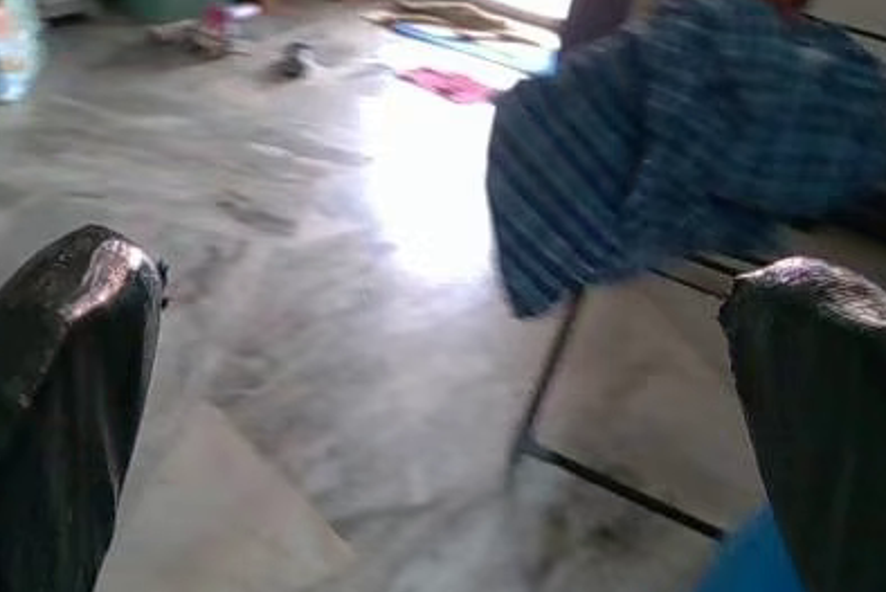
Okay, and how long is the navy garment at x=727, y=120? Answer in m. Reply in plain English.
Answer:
A ruler laid along the navy garment at x=727, y=120 would read about 0.289m.
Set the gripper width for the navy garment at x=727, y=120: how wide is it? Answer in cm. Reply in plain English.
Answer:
The breadth of the navy garment at x=727, y=120 is about 18.2cm.
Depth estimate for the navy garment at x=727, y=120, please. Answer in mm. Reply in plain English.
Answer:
From the viewpoint of this photo, the navy garment at x=727, y=120 is 634mm away.
